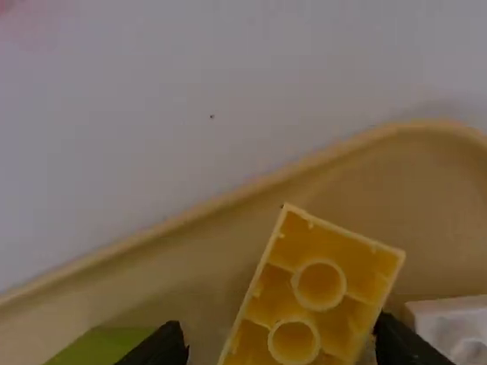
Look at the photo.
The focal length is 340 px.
### I'm teleoperating. How do I nudge the gripper in its own frame to get to the yellow brick at x=311, y=308 (cm)? Don't use digits.
Right one centimetre, up two centimetres and back one centimetre

### How far do the arm's fingertips sit from the tray at x=428, y=130 (cm)? Don't use digits.
Seven centimetres

